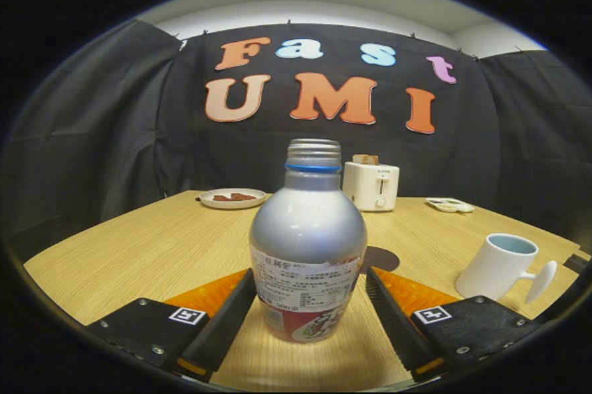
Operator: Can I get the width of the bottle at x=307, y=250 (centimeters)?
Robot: 6.0 cm
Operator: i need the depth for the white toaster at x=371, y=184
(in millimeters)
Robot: 527 mm
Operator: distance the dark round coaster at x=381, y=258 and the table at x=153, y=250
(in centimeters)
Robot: 32.7 cm
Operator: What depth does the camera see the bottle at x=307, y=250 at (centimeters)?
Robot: 9.6 cm
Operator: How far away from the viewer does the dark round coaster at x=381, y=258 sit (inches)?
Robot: 11.0 in
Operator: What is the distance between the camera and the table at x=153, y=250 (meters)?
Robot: 0.253 m
